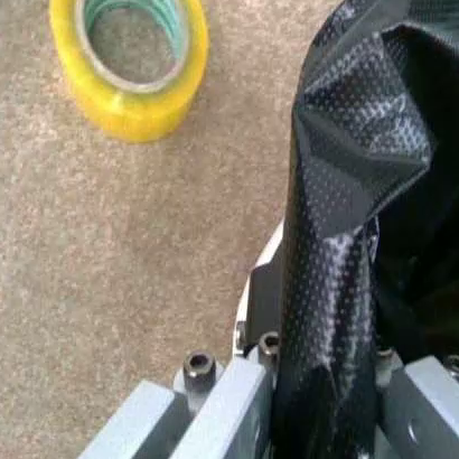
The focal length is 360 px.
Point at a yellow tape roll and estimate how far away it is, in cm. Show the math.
Position in the image: (137, 112)
Edge pixels: (62, 64), (205, 64)
Apparent size = 205 - 62 = 143 px
Physical size ~ 11.0 cm
Depth = focal length * physical size / apparent size = 360 * 11.0 / 143 = 27.7 cm
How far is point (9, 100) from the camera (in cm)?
28.1
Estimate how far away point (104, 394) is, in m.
0.290
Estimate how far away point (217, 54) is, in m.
0.362
